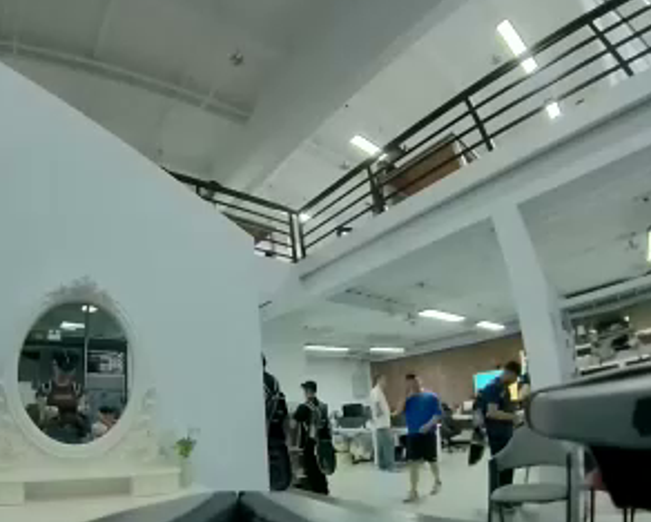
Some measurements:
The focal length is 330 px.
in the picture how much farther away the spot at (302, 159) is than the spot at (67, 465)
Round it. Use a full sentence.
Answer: From the camera, the spot at (302, 159) is more distant than the spot at (67, 465) by 5.3 m.
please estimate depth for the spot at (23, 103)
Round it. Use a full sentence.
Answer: From the viewpoint of this photo, the spot at (23, 103) is 1.2 m away.
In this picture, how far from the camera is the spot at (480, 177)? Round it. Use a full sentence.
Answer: The estimated depth of the spot at (480, 177) from the camera is 2.7 m.
